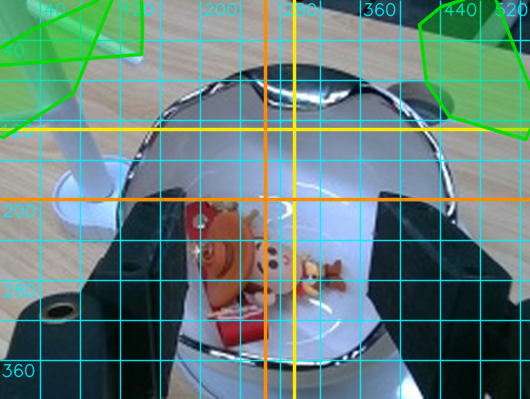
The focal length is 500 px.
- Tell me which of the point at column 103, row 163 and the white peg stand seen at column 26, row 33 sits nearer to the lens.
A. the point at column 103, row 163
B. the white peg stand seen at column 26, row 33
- B
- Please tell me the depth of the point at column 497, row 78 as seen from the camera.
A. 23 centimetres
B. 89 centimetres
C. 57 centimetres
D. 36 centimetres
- D
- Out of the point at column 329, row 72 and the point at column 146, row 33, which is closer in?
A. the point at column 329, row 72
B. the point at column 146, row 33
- A
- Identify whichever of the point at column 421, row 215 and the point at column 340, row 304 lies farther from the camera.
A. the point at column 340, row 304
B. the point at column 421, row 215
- A
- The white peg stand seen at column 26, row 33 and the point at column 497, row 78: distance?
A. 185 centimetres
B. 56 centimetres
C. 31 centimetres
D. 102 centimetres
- C
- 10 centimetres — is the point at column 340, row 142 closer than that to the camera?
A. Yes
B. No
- B
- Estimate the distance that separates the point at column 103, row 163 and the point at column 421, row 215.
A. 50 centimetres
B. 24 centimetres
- B
